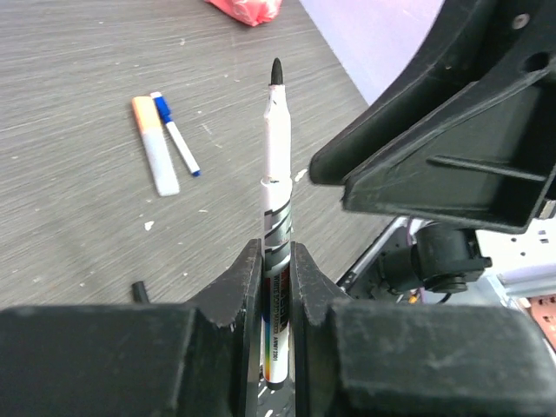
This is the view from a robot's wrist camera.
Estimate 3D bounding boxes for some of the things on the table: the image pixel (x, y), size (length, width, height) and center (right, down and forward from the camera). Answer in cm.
1. white and orange tube: [145, 110]; [11.5, 2.2, 1.8]; [-13.7, -6.8, 37.6] cm

